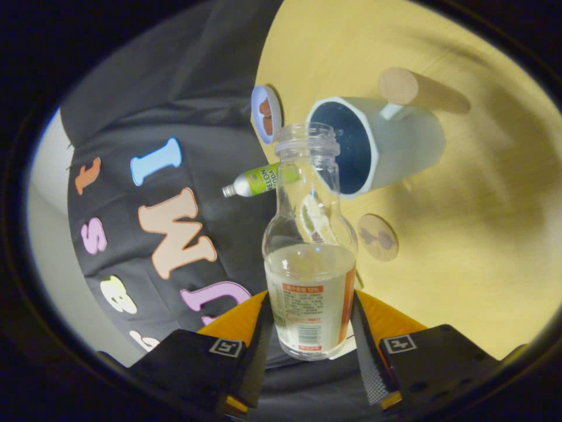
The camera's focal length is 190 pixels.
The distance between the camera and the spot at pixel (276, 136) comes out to 42.3 centimeters.
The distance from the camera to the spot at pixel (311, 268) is 9.5 centimeters.
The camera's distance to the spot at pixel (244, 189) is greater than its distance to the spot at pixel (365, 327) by 31.7 centimeters.
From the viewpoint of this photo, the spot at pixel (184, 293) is 67.3 centimeters away.
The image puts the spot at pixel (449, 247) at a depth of 14.9 centimeters.
